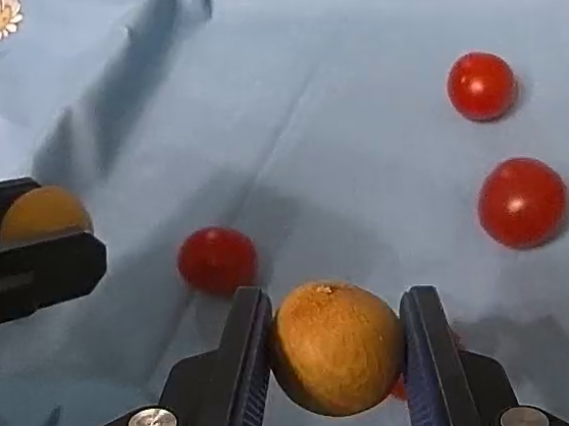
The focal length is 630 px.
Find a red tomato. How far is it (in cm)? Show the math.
Location: (522, 197)
Edge pixels: (497, 240), (547, 166)
Apparent span = √((547 - 497)² + (240 - 166)²) = 89 px
Real span ≈ 3.0 cm
Distance from the camera = focal length × real span / apparent span = 630 × 3.0 / 89 = 21.2 cm
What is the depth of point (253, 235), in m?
0.25
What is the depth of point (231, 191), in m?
0.27
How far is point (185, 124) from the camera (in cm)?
29.8
